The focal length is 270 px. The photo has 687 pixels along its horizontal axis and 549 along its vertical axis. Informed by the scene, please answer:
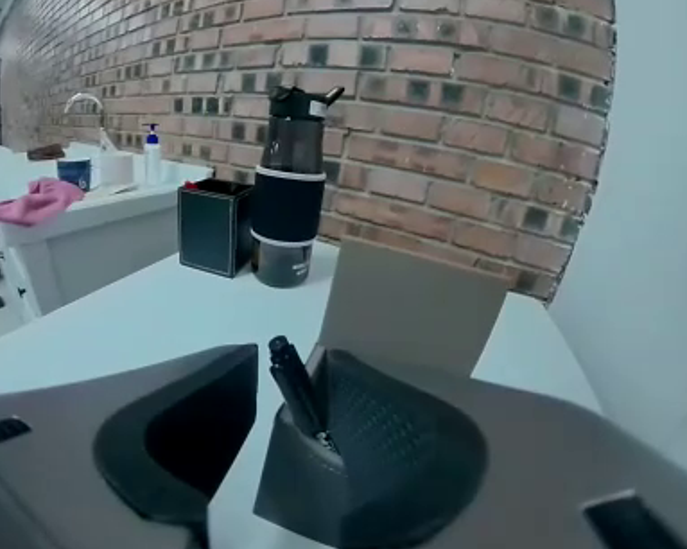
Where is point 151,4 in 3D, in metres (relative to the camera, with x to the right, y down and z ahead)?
(-0.583, -0.821, 0.453)

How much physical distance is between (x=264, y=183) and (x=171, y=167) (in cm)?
54.6

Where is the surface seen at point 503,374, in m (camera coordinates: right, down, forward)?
(0.181, 0.117, 0.293)

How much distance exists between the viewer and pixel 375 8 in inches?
14.37

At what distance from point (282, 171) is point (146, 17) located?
0.885 m

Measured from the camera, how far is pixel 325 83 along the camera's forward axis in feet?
1.500

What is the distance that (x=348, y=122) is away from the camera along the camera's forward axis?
48.1 cm

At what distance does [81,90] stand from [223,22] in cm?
92.2

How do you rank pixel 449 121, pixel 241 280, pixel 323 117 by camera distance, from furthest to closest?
pixel 449 121
pixel 241 280
pixel 323 117

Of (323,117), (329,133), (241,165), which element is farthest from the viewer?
(241,165)

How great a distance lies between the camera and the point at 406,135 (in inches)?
18.14

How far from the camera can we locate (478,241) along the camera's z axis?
0.504m

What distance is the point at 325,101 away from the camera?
277 millimetres

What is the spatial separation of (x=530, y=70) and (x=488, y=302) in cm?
49.1

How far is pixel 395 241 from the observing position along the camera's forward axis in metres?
0.554

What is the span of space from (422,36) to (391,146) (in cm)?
21.5

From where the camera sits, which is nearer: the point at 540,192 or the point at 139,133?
the point at 540,192

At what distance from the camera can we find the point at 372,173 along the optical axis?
51.1cm

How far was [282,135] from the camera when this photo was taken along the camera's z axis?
276mm

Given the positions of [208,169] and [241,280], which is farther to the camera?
[208,169]

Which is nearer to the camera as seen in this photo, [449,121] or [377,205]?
[449,121]

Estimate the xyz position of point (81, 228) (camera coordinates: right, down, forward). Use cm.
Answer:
(-46.1, -6.1, 34.8)

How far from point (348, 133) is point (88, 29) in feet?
4.297
